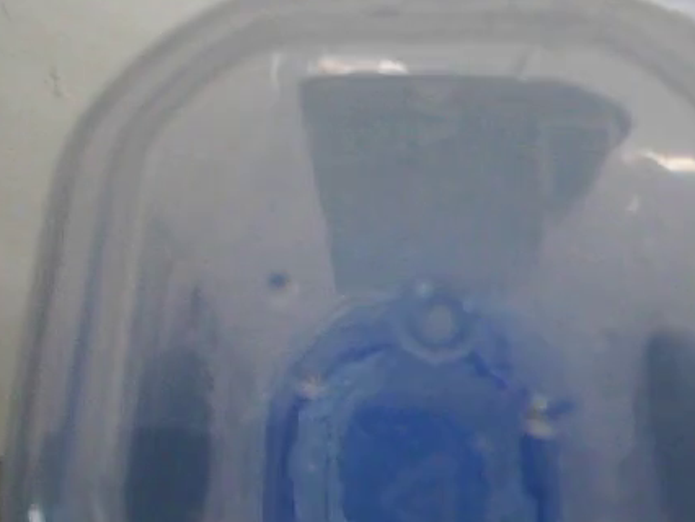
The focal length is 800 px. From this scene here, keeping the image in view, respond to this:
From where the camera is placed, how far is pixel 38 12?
30.7 centimetres

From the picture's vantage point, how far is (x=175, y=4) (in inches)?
11.48

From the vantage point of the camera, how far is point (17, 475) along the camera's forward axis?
8.2cm

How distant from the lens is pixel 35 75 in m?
0.310

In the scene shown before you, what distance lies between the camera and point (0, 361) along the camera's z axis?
1.073 ft

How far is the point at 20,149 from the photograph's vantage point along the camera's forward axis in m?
0.315

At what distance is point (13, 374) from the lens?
0.325m

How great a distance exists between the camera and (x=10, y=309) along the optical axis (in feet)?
1.061

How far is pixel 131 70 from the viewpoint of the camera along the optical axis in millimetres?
299

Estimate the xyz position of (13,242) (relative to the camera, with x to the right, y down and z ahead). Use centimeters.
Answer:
(-12.8, -0.8, 32.0)

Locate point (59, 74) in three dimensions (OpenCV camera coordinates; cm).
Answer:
(-10.8, -7.1, 30.7)

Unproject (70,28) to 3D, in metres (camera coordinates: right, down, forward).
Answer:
(-0.103, -0.087, 0.304)
